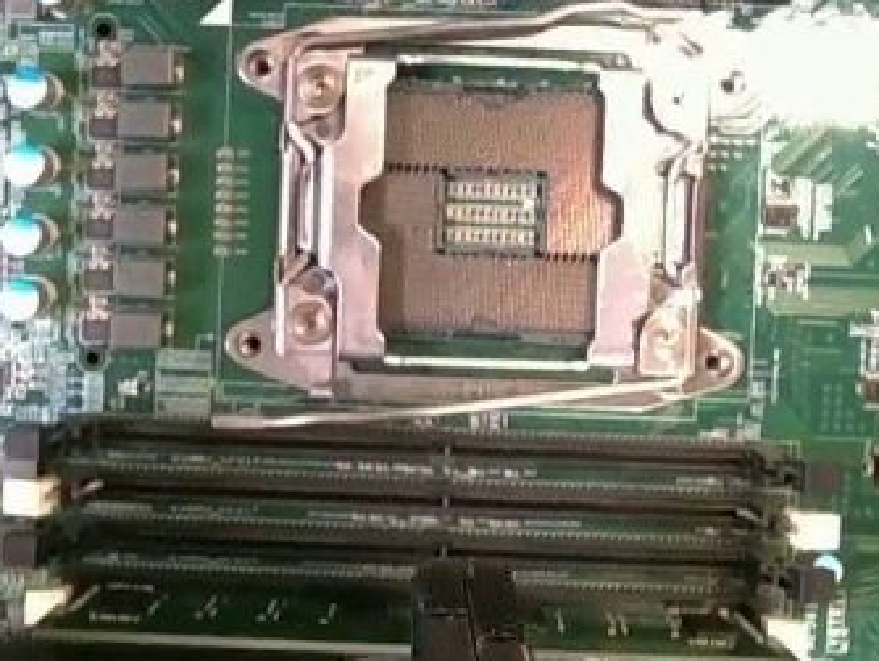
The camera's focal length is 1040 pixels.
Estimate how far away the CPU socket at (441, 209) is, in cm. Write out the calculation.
True span: about 8.2 cm
Endpoints: (282, 209), (701, 209)
Apparent span = 701 - 282 = 419 px
Distance from the camera = focal length * true span / apparent span = 1040 * 8.2 / 419 = 20.4 cm
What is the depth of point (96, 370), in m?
0.210
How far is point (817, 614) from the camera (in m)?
0.208
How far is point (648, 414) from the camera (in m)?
0.206
